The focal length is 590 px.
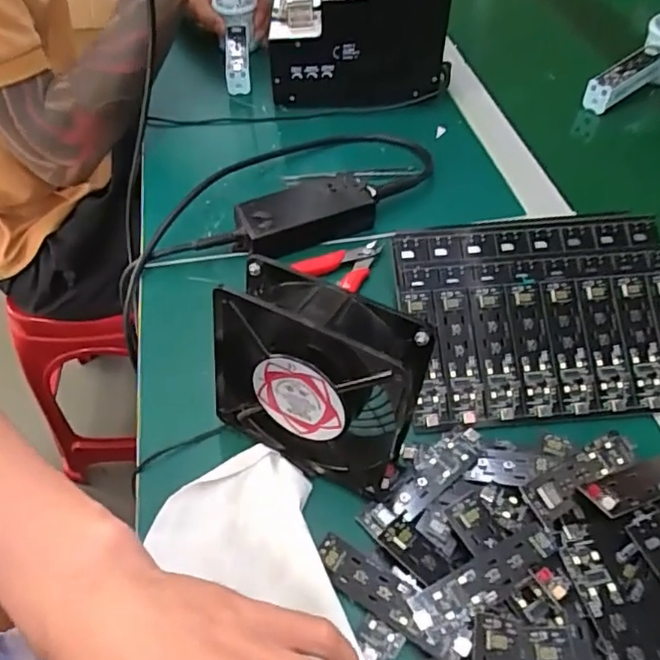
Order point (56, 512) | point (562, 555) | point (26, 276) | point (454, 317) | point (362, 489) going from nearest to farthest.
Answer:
point (56, 512), point (562, 555), point (362, 489), point (454, 317), point (26, 276)

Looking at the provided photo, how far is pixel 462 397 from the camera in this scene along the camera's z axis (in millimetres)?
408

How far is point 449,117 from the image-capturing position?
0.652 m

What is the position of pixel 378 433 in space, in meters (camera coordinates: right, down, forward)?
(0.030, 0.067, 0.386)

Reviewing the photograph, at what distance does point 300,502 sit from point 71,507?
142 mm

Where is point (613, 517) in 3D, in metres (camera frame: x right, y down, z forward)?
(0.156, 0.104, 0.345)

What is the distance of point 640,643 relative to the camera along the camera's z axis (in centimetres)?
30.5

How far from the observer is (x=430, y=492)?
0.368 meters

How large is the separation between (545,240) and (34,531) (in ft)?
1.283

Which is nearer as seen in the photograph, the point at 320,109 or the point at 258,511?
the point at 258,511

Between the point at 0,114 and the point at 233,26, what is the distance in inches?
12.37

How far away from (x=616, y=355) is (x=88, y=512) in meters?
0.352

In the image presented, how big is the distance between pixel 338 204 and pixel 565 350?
216 millimetres

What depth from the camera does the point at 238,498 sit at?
36.3 centimetres

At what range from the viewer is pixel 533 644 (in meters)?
0.307

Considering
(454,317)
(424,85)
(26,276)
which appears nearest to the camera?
(454,317)

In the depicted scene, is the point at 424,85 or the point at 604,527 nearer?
the point at 604,527

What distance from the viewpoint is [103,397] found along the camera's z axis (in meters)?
1.370

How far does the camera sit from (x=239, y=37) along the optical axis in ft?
2.375

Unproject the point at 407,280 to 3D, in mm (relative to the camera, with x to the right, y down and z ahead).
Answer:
(54, -35, 424)

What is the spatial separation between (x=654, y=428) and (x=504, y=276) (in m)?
0.137

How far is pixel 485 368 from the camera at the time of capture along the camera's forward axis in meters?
0.414

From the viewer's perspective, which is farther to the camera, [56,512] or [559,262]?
[559,262]
